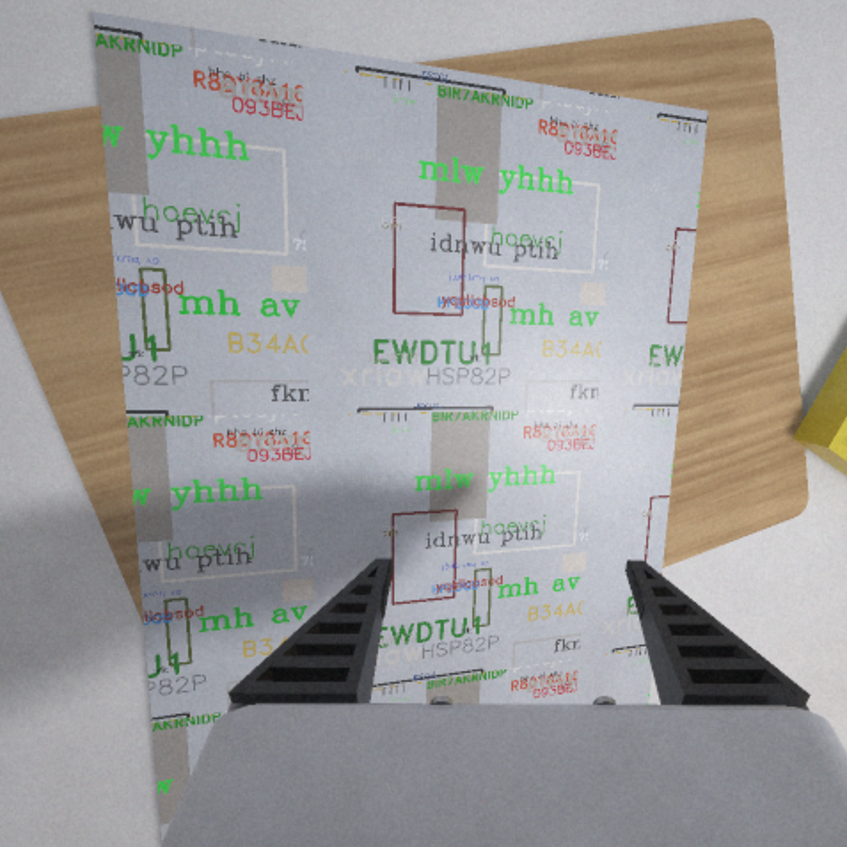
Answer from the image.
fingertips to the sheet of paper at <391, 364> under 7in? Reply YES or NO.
YES.
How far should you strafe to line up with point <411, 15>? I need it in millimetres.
Left by 32mm.
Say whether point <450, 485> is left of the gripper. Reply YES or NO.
YES.
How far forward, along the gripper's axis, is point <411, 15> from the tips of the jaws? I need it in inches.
Approx. 4.1in.
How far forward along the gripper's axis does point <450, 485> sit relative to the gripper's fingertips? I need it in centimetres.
Approx. 5.3cm.
